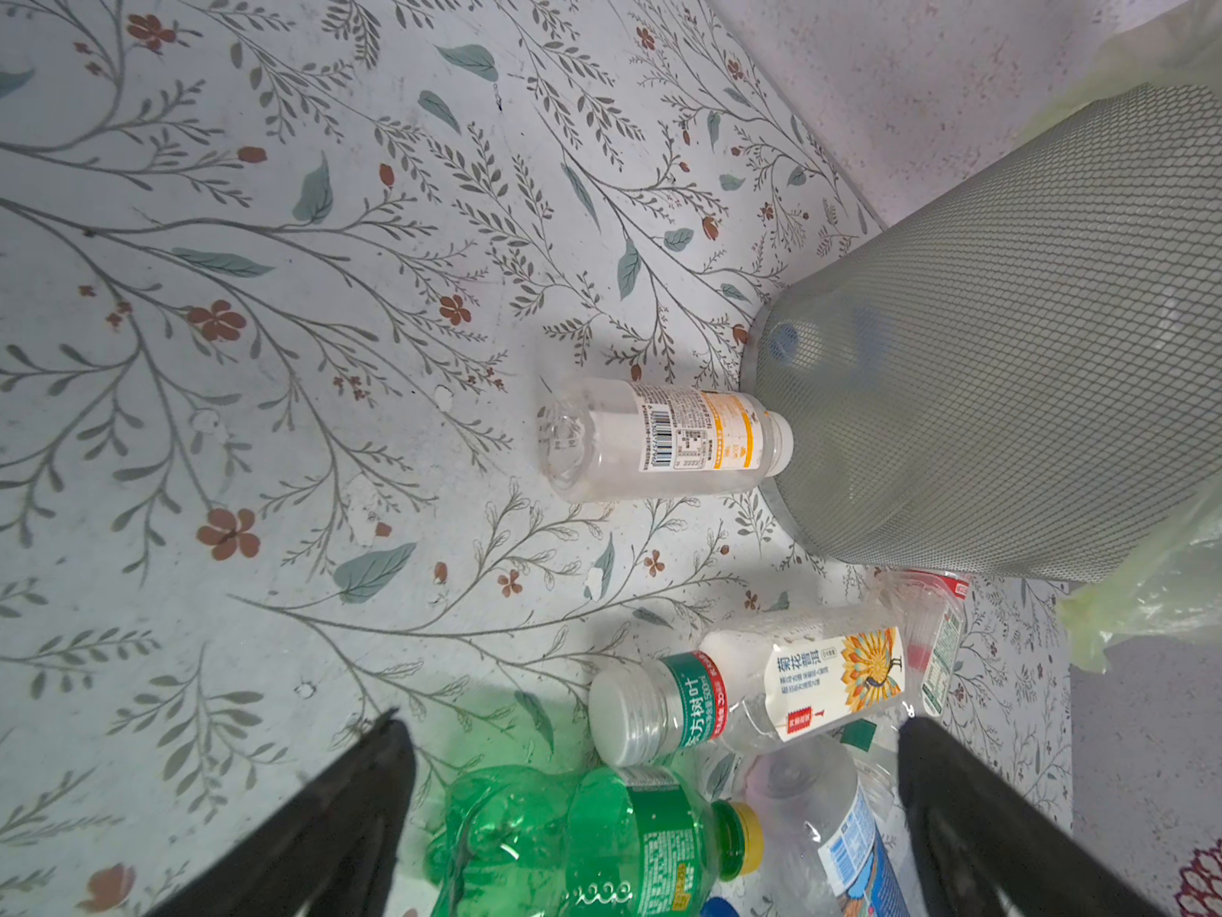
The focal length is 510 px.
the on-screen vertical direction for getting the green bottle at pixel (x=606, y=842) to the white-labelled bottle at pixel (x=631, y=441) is up
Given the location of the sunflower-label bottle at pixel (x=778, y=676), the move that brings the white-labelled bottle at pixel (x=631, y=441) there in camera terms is 7 cm to the right, 11 cm down and 3 cm forward.
